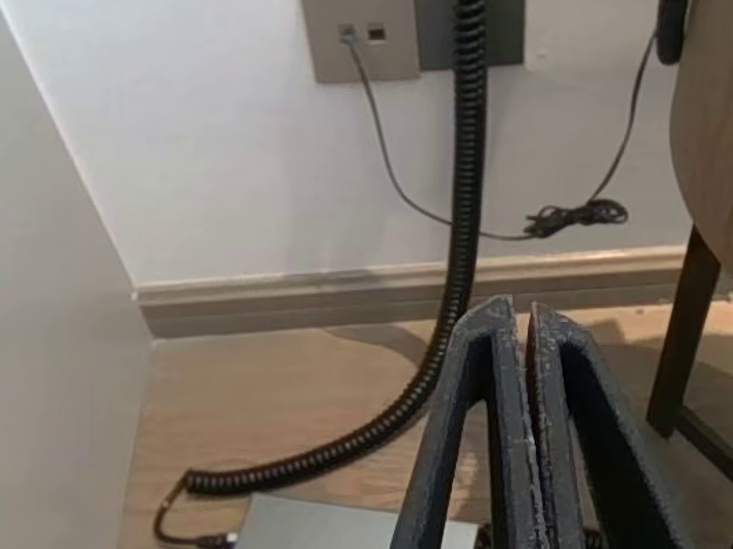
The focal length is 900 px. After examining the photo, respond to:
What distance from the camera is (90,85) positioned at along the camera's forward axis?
769 mm

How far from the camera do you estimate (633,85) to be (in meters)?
0.76

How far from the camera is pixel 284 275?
0.94 metres

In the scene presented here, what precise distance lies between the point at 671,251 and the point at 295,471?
44.0cm

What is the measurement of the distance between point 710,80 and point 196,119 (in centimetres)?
49.7

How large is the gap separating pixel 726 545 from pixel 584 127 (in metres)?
0.40

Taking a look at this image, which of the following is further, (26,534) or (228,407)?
(228,407)

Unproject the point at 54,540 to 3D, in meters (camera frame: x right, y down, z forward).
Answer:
(-0.249, 0.214, 0.725)

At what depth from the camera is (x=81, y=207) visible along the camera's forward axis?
0.84 meters

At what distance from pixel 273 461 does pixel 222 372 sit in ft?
0.42

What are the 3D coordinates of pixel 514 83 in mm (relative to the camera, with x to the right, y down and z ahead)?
(125, -160, 763)

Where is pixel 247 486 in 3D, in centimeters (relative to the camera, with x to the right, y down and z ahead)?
(-11.4, 20.5, 86.1)

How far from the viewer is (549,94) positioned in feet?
2.52

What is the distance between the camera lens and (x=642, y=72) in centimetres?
75.1

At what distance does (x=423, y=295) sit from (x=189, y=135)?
0.951 feet

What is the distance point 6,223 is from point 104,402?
8.72 inches

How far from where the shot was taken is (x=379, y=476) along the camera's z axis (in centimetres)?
85.4

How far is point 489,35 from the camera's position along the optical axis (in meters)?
0.73

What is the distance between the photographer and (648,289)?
936 millimetres
